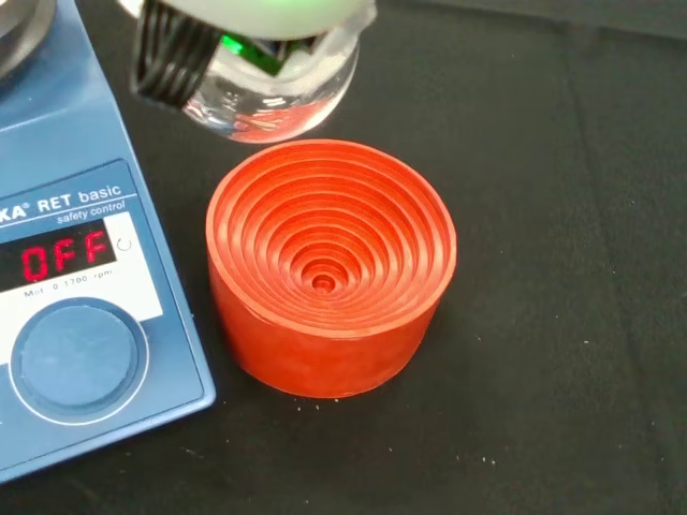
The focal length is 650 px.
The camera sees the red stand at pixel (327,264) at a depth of 28 cm.
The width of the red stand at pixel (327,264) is 9 cm.
